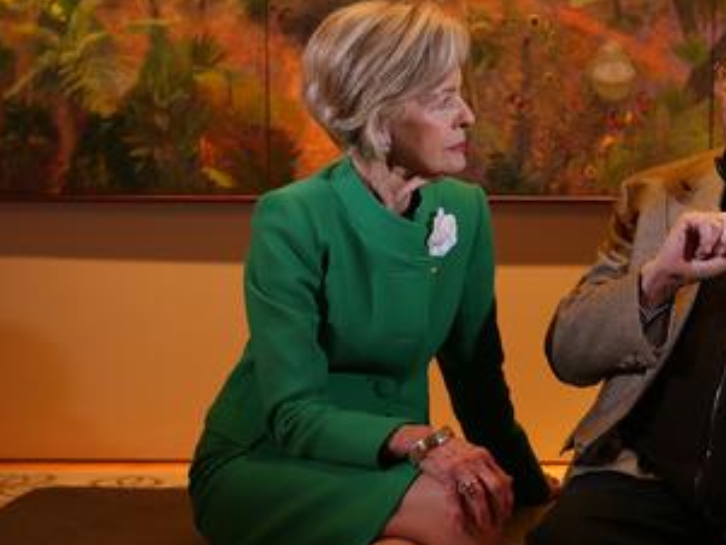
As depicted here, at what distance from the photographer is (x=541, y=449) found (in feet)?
16.3

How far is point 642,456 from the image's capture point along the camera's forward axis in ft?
6.97

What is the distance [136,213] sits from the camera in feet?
16.4

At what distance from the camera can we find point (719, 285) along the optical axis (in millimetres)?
2100

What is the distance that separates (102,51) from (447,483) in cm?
334

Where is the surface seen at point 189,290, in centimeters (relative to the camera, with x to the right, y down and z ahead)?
(-67, 7, 502)

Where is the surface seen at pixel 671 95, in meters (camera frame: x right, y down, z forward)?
(1.14, -0.65, 4.71)

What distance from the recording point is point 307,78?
2248mm

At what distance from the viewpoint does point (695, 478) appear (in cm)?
203

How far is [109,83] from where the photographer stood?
4.89 meters

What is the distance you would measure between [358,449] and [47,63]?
130 inches

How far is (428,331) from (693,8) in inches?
113

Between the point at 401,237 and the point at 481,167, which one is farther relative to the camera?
the point at 481,167

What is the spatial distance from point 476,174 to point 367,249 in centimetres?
267

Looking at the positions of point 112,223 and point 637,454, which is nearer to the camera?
point 637,454

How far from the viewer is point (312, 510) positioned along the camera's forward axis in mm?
1997

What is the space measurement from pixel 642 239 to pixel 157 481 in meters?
2.96

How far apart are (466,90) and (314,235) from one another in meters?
2.71

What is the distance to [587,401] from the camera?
16.2ft

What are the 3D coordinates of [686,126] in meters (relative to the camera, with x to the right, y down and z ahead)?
(1.20, -0.54, 4.72)

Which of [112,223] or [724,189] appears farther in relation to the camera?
[112,223]
